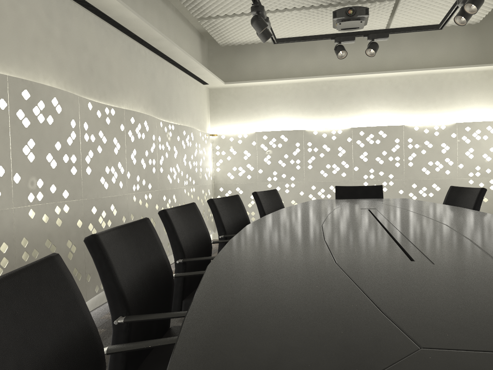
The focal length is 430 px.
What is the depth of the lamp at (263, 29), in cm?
325.8
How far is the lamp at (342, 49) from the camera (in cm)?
376.4
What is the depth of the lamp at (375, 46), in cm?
371.6
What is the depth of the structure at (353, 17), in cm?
405.6
